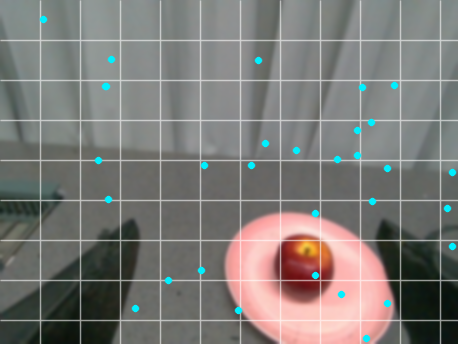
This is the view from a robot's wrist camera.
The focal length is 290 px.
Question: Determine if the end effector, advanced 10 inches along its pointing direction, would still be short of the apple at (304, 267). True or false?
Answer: False

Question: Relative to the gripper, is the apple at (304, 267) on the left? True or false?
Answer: False

